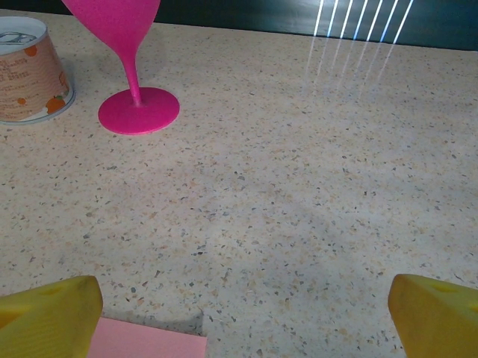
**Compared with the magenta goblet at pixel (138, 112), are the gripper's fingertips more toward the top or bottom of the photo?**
bottom

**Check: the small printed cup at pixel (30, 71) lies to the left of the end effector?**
yes

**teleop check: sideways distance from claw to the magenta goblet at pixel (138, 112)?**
left 9.6 cm

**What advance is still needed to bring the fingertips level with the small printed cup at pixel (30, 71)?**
approximately 18.0 cm

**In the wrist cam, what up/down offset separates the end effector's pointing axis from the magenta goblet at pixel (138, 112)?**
up 1.1 cm

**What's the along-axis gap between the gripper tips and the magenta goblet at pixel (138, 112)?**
approximately 20.0 cm

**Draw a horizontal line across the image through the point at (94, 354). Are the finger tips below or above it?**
above

